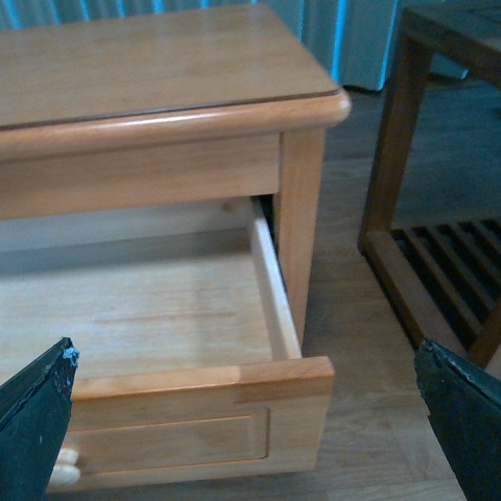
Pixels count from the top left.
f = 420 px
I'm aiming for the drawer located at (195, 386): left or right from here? left
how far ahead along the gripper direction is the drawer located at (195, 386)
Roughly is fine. 10 cm
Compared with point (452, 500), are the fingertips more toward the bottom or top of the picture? top
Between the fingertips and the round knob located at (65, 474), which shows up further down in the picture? the round knob located at (65, 474)
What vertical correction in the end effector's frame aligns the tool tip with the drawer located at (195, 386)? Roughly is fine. down: 12 cm
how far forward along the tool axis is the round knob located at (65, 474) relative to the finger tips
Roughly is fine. 9 cm
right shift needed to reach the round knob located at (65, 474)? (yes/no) no
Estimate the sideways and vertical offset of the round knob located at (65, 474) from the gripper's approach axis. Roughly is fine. left: 10 cm; down: 20 cm
